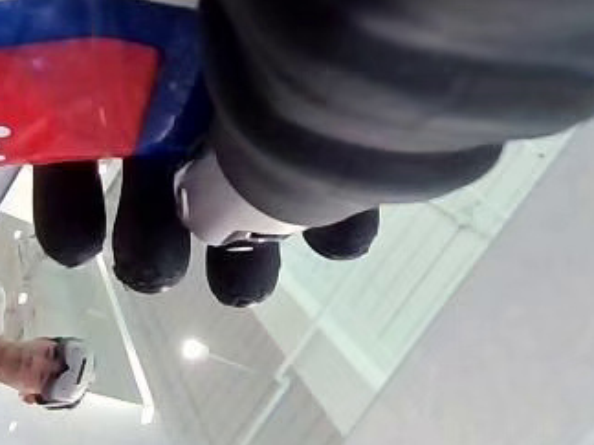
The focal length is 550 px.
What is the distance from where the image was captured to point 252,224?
110mm

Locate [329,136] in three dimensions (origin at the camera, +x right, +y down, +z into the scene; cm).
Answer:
(0.4, -1.2, 8.0)

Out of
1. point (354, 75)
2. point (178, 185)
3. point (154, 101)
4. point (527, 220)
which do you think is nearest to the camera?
point (354, 75)

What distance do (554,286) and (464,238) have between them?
5.88 inches

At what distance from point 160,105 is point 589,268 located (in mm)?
964

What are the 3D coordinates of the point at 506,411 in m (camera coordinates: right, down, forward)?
(0.331, 0.301, 0.979)

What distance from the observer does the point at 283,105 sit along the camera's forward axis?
3.00 inches

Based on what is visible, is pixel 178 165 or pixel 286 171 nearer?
pixel 286 171

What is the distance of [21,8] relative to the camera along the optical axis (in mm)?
74

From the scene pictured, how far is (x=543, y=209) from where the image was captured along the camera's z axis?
887 millimetres

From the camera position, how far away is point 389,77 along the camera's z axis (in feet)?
0.226

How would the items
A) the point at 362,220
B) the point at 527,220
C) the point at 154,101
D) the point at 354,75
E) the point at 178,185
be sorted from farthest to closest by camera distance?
the point at 527,220 → the point at 362,220 → the point at 178,185 → the point at 154,101 → the point at 354,75

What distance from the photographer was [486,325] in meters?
0.931

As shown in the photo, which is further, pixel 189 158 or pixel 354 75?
pixel 189 158

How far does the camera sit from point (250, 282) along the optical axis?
15.2 cm

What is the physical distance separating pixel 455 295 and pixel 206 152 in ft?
2.858

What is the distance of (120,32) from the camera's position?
0.081 metres

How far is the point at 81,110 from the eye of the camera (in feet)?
0.300

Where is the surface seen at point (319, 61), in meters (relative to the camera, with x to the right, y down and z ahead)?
(0.003, -0.020, 0.068)

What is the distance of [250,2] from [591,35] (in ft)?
0.131

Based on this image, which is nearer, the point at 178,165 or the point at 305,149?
the point at 305,149

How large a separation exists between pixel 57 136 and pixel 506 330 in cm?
93.7

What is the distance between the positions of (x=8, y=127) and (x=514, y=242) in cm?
88.8
